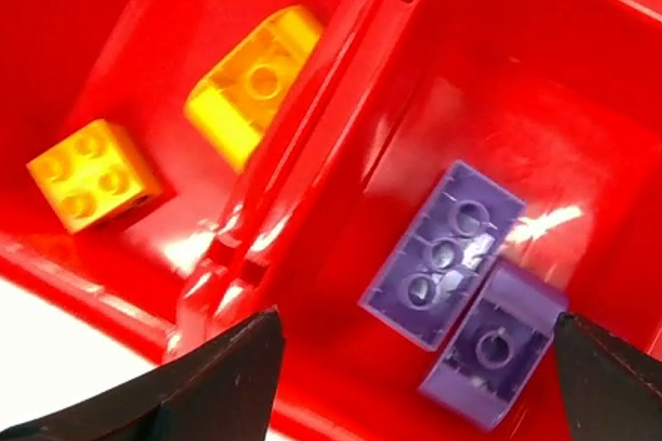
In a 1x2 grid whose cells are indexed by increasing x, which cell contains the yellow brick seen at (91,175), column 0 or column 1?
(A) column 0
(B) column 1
(A) column 0
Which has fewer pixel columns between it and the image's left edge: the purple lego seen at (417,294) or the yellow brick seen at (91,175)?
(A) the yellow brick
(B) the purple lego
(A) the yellow brick
